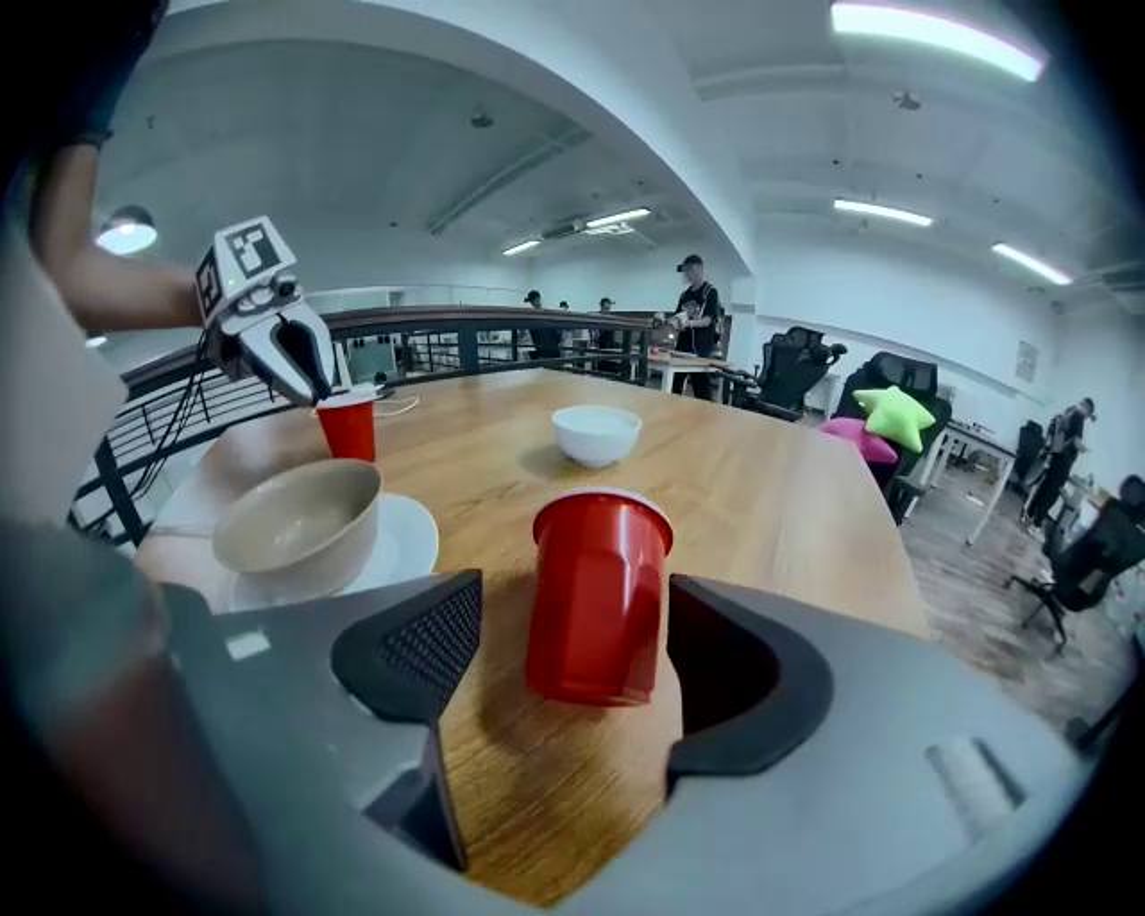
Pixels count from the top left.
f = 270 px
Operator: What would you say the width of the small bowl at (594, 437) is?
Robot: 8.1 cm
